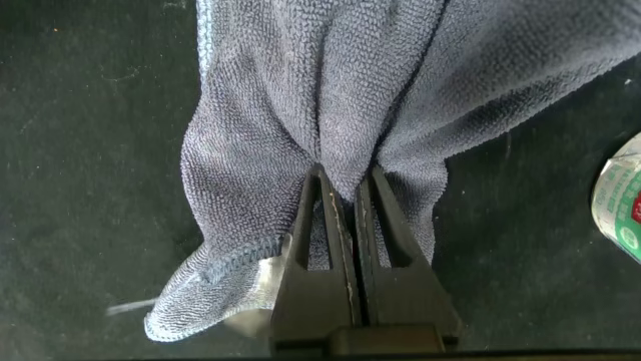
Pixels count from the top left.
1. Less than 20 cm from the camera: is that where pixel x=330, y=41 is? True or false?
true
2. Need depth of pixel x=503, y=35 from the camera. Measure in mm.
97 mm
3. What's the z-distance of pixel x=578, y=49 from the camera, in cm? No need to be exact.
9 cm
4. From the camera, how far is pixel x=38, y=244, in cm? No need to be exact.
16 cm
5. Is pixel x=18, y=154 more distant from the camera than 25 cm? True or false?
false
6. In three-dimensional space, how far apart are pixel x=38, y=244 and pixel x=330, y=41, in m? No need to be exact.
0.17 m
